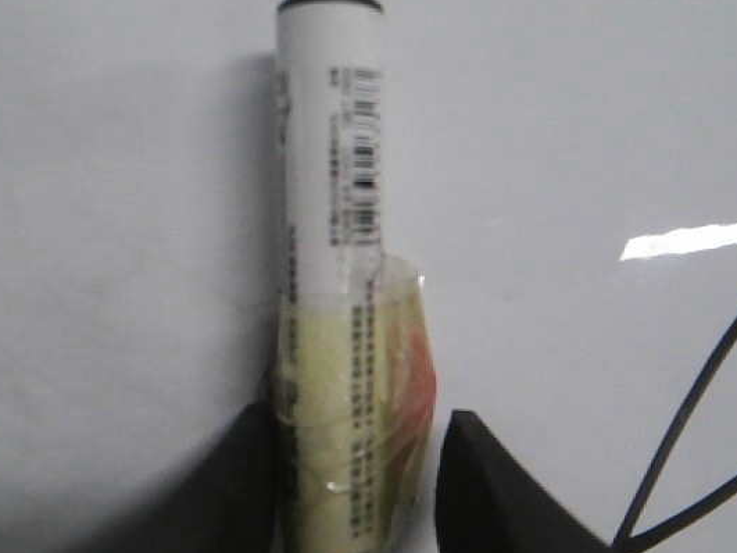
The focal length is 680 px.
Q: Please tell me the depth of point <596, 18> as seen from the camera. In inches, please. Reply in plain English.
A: The estimated depth of point <596, 18> from the camera is 4.6 in.
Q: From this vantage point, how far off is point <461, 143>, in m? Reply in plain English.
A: From the lens, point <461, 143> is about 0.115 m away.
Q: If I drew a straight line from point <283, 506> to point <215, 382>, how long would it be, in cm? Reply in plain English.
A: The direct distance between point <283, 506> and point <215, 382> works out to 2.2 cm.
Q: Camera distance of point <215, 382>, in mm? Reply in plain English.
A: The range from the camera to point <215, 382> is 110 mm.
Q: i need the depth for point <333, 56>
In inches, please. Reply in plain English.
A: Seen from the camera, point <333, 56> lies at a depth of 3.5 in.
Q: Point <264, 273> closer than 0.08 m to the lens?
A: No.
